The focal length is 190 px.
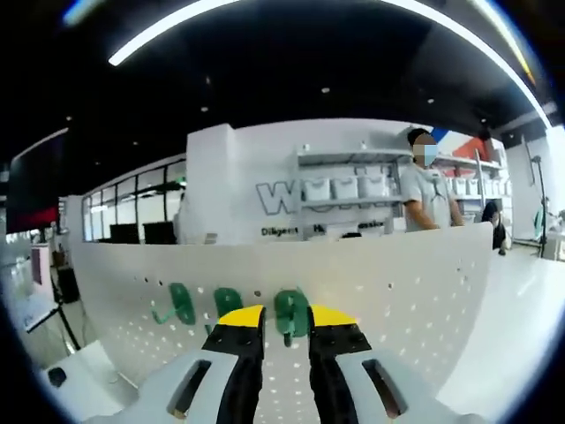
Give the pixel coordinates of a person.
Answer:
[429,190]

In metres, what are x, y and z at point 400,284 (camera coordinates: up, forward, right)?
(-0.052, 0.120, 0.090)

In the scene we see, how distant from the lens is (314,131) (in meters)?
2.522

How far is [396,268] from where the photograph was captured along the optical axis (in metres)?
0.121

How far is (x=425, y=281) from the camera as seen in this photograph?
0.117 metres

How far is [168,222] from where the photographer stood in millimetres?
3016

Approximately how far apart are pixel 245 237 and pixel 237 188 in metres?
0.728

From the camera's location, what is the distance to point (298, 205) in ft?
6.584

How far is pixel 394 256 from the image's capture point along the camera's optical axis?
0.121m

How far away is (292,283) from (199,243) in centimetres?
268.3

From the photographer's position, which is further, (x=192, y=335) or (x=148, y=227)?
(x=148, y=227)

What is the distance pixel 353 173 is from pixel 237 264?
264.3cm

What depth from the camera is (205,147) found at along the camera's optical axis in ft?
8.165

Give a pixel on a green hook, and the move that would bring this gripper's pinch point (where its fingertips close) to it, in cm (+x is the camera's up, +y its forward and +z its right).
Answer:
[290,311], offset (-1.5, 0.3, -0.7)

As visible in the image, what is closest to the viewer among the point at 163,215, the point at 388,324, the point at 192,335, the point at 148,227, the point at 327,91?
the point at 388,324

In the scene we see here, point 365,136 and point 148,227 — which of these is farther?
point 148,227

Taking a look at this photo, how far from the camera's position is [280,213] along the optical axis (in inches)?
103.70

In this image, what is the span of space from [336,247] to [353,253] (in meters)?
0.013

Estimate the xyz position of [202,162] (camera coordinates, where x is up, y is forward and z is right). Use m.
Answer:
(0.844, 2.496, -1.235)
